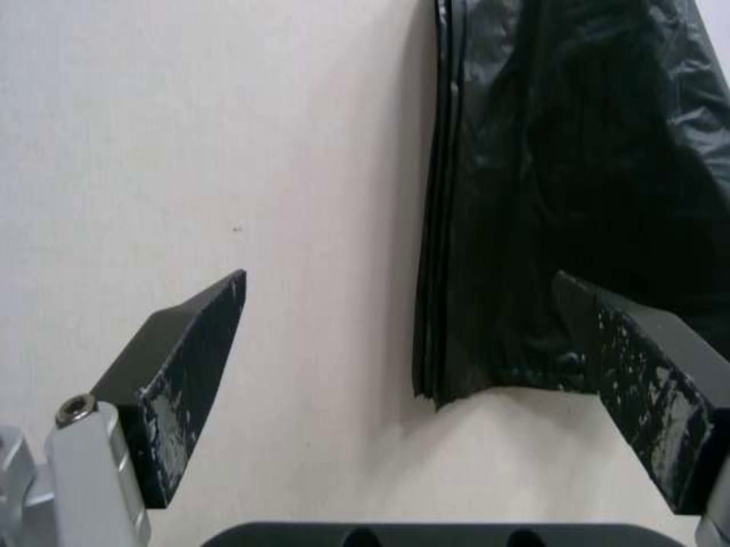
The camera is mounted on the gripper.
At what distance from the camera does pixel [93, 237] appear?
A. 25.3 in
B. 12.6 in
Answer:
B
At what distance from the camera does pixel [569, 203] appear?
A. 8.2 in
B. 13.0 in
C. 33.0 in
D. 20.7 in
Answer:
B
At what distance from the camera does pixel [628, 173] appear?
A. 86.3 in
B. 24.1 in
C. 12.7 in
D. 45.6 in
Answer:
C
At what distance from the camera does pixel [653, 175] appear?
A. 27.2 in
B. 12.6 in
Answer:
B
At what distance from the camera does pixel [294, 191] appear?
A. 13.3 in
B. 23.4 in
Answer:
A
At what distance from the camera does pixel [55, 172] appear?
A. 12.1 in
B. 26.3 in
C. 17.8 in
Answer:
A
